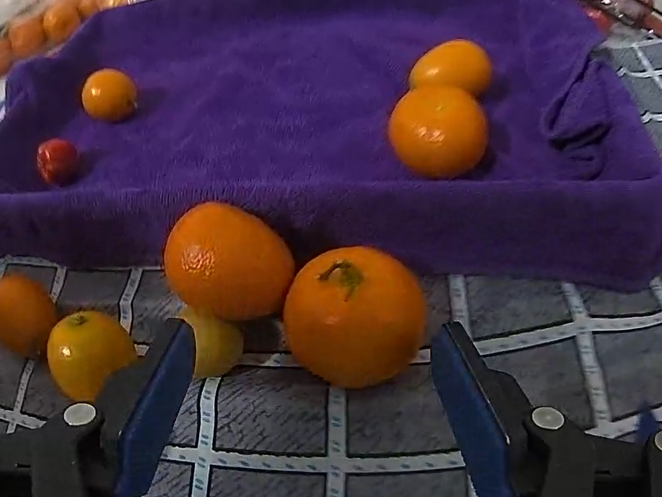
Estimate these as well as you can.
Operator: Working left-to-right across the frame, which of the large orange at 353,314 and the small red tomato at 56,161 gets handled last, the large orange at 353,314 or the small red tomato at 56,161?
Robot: the large orange
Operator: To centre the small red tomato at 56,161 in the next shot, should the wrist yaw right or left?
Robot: left
